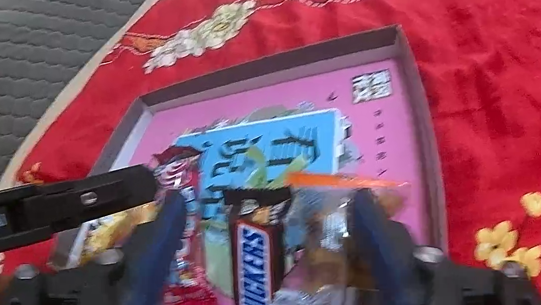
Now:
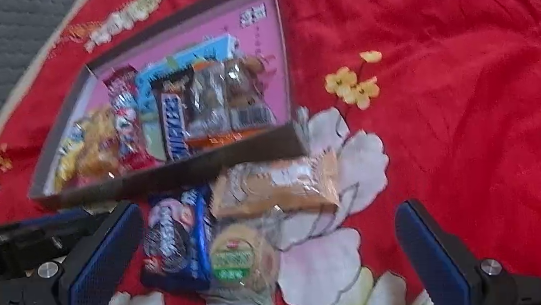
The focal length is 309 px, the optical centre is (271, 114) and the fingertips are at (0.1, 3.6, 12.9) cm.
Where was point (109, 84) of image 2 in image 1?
[164, 163]
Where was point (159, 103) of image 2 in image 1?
[232, 229]
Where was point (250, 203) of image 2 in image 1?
out of view
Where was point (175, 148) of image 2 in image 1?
out of view
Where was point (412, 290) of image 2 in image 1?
out of view
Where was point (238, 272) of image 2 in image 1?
out of view
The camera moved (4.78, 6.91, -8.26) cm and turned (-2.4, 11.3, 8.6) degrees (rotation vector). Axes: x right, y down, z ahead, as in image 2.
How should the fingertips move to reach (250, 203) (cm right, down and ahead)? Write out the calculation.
Match in image 1: out of view, so can't triangulate
Estimated depth ≈ 17.3 cm
Right of the camera ≈ -1.2 cm
Down from the camera ≈ 5.2 cm
From the fingertips = (right, down, depth) - fingertips = (-1.2, 5.2, 17.3) - (0.1, 3.6, 12.9) = (-1.3, 1.6, 4.4) cm
Between the fingers? no
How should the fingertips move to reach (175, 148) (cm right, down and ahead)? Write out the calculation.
Match in image 1: out of view, so can't triangulate
Estimated depth ≈ 21.8 cm
Right of the camera ≈ -7.1 cm
Down from the camera ≈ 2.5 cm
From the fingertips = (right, down, depth) - fingertips = (-7.1, 2.5, 21.8) - (0.1, 3.6, 12.9) = (-7.2, -1.1, 8.9) cm
Between the fingers? no
